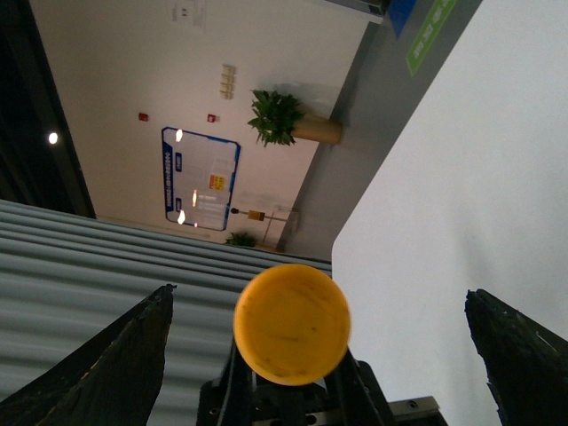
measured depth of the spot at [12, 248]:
1.326 meters
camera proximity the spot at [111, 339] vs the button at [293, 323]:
the spot at [111, 339]
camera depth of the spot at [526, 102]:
0.327 meters
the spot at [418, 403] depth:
0.172 meters
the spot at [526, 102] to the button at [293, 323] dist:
0.341 meters
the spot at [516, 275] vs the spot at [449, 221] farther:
the spot at [449, 221]
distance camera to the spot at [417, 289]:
0.456 meters
